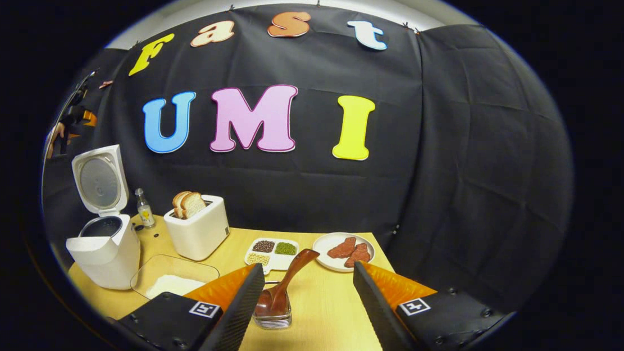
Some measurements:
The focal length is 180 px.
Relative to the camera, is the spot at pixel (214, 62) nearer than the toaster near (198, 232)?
nope
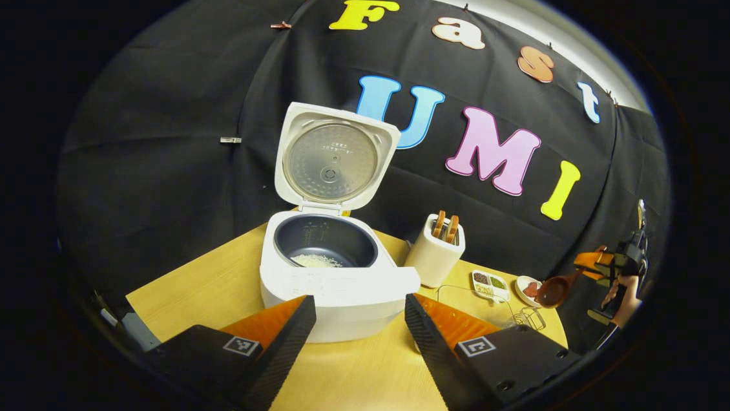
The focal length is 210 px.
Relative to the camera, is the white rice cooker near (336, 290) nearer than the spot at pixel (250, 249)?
yep
